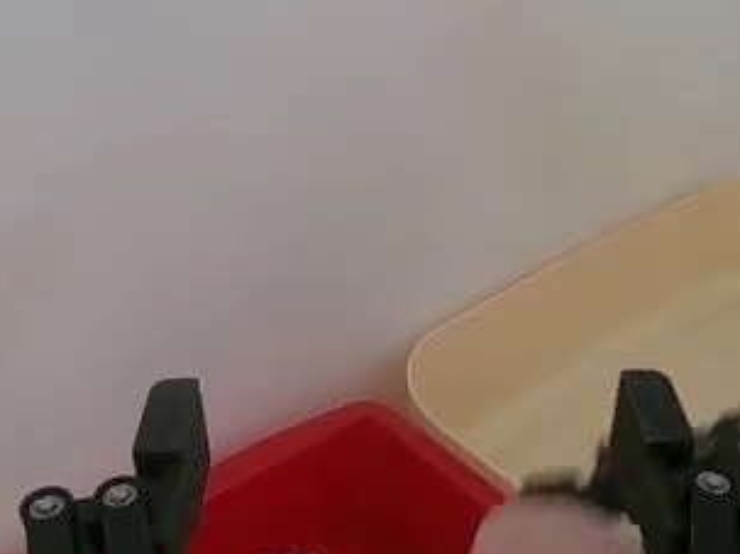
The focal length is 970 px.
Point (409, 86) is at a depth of 0.403 m.
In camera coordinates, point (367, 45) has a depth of 0.379 m.
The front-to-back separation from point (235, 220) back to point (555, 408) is 0.163 m.
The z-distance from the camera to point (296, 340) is 0.420 m.
